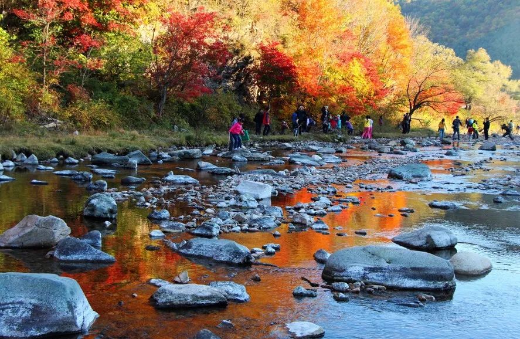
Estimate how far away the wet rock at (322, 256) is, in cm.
661.7
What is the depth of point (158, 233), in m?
7.48
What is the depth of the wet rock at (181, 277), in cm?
558.6
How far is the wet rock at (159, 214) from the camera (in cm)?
867.2
